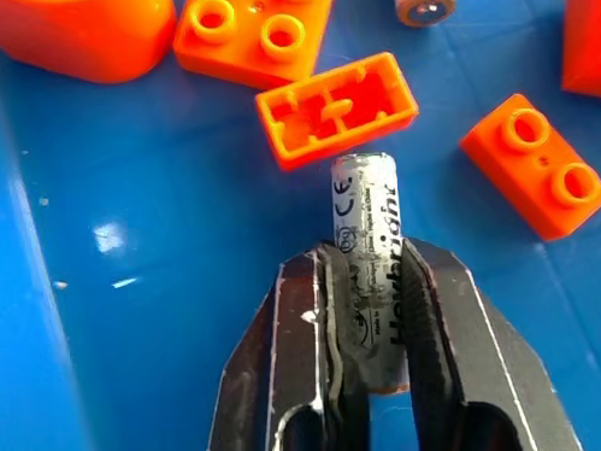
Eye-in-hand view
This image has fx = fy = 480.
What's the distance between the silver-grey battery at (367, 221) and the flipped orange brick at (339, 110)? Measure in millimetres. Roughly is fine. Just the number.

28

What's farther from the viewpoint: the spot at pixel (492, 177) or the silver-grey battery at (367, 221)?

spot at pixel (492, 177)

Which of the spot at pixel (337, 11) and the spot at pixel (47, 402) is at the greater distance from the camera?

spot at pixel (337, 11)

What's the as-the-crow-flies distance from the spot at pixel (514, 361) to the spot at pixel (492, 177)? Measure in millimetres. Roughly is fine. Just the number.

63

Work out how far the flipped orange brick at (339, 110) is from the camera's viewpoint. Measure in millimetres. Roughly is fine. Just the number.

106

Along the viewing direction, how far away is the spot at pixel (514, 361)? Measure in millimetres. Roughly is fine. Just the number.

64

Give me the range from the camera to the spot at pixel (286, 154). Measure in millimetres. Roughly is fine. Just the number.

105

